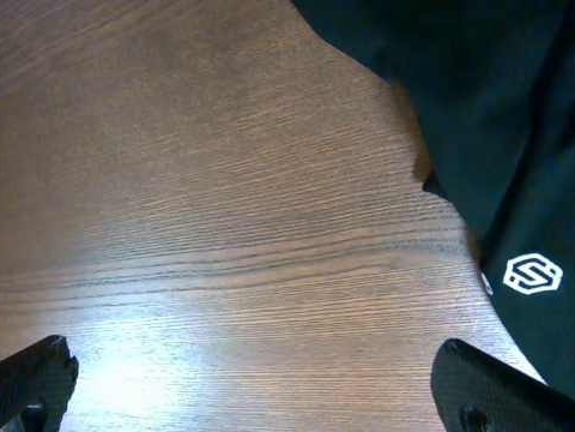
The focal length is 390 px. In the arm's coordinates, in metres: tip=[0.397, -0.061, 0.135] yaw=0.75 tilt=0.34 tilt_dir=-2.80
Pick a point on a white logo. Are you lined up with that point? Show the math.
White logo: at (534, 274)
Going straight down, the gripper lands at: (331, 207)
Offset right in the image ~ 0.099 m
Offset up in the image ~ -0.017 m
Image right, in the arm's axes = (cos(yaw), sin(yaw)) = (cos(0.75), sin(0.75)) = (0.732, 0.682)
Image up, in the arm's axes = (-sin(yaw), cos(yaw)) = (-0.682, 0.732)
Move = offset right * image right + offset up * image up = 0.099 * (0.732, 0.682) + (-0.017) * (-0.682, 0.732) = (0.084, 0.055) m
Target = tip + move = (0.397, -0.061) + (0.084, 0.055) = (0.481, -0.006) m
Length of the move = sqrt(0.084**2 + 0.055**2) = 0.100 m
Lined up (within 0.02 m)? 0.100 >= 0.02, so no
